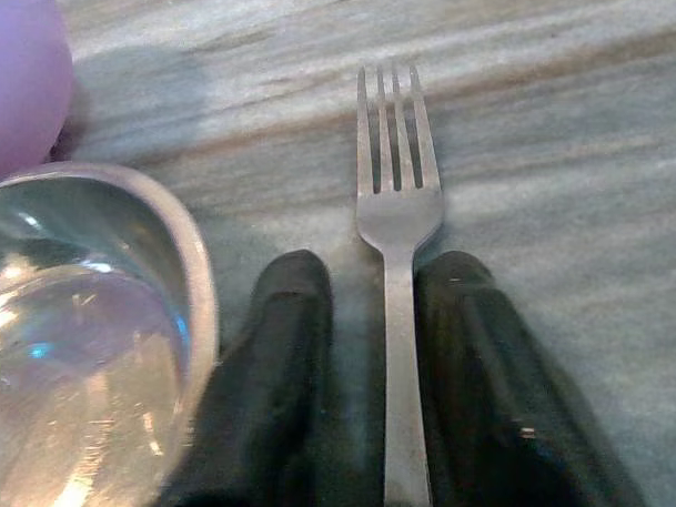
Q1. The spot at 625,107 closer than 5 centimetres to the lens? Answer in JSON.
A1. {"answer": false}

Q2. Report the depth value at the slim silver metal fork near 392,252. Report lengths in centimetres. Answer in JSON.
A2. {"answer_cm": 10.1}

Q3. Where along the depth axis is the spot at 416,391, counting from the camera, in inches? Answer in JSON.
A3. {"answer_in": 3.4}

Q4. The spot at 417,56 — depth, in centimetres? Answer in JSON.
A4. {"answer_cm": 14.4}

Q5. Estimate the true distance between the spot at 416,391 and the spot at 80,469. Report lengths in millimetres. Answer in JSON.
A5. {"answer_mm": 74}

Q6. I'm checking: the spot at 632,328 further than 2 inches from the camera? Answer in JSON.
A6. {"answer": true}

